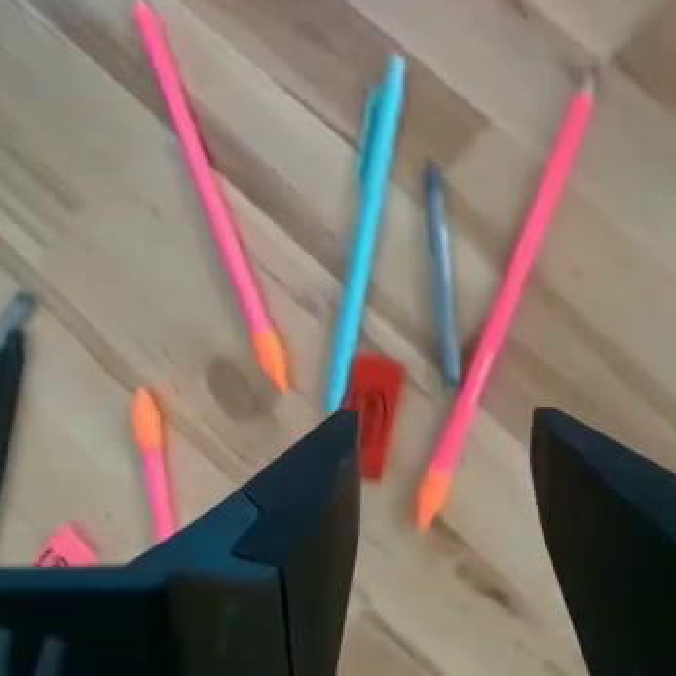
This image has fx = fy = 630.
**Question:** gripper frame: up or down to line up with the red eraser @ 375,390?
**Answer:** down

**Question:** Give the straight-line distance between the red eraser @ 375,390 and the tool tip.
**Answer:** approx. 14.8cm

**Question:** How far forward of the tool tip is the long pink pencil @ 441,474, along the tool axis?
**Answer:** approx. 11.8cm

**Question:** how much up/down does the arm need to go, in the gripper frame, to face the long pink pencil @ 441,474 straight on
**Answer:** 8.8cm down

